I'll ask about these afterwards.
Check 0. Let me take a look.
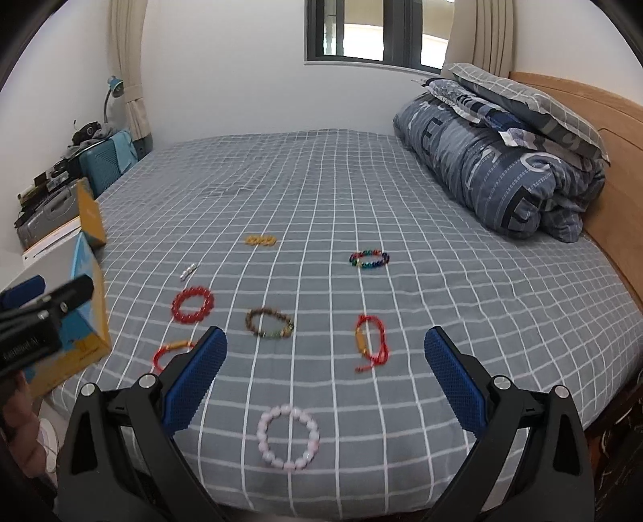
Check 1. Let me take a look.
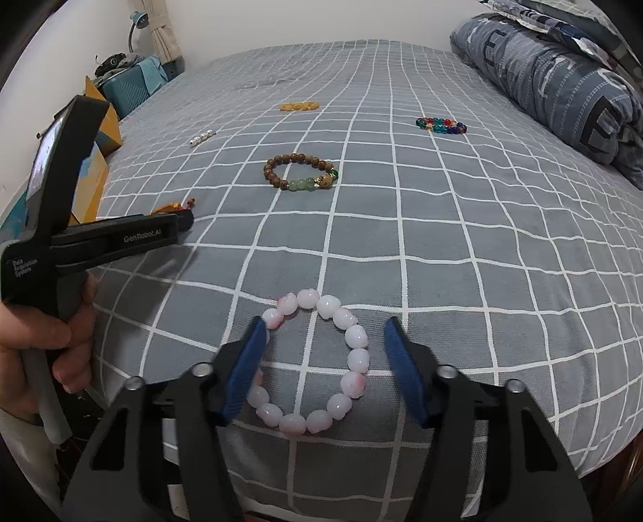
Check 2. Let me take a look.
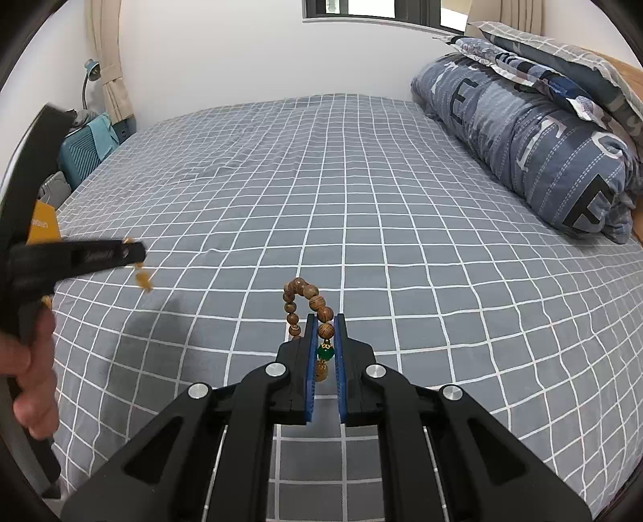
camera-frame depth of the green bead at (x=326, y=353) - 11.5 centimetres
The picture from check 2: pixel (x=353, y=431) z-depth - 15.7 centimetres
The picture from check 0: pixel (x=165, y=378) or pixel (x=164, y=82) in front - Pixel (x=165, y=378)
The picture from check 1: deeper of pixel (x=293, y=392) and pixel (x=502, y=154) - Pixel (x=502, y=154)
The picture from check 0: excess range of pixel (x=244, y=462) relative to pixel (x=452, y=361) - 10.0 centimetres
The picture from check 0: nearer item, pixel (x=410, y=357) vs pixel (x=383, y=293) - Pixel (x=410, y=357)
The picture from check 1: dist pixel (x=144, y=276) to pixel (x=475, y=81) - 97.7 centimetres
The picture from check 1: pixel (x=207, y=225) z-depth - 18.1 centimetres
